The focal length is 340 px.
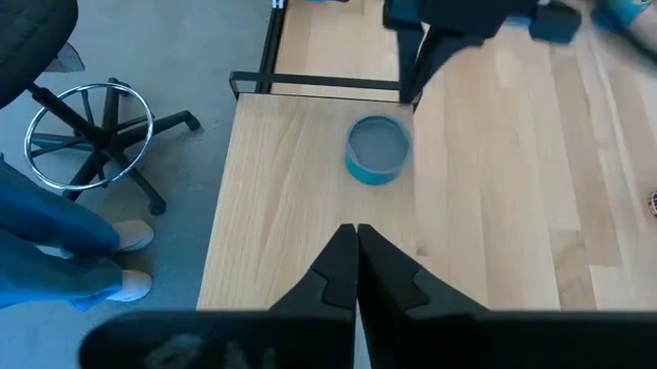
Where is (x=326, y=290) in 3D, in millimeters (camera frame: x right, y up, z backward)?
(0, -20, -63)

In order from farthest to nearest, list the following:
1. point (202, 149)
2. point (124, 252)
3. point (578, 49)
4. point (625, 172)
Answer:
point (202, 149) → point (124, 252) → point (578, 49) → point (625, 172)

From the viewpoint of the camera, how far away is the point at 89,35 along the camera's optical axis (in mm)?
1634

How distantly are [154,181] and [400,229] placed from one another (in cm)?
129.2

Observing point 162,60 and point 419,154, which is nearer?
point 419,154

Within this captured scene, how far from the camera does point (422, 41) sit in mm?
265

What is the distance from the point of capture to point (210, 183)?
4.447 feet

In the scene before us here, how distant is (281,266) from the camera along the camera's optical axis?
1.005 ft

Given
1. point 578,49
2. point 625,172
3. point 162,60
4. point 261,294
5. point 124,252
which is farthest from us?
point 162,60

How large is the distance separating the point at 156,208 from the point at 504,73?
1220 millimetres

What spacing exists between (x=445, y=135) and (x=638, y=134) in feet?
1.018

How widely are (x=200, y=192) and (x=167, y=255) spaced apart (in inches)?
10.54

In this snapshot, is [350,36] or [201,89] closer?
[350,36]

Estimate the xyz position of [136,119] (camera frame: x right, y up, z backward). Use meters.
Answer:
(-0.786, 0.265, -1.364)

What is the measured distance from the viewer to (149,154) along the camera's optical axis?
55.06 inches

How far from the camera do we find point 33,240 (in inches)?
34.03

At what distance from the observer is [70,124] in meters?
1.146

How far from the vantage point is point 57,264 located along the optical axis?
81.7 cm

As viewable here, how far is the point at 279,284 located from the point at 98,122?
1.501 meters

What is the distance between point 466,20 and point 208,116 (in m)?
1.415

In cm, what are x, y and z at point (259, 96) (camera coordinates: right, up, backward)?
(-7.7, 9.7, -37.4)

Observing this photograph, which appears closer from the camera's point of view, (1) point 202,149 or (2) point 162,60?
(1) point 202,149

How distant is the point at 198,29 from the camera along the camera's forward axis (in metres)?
1.660
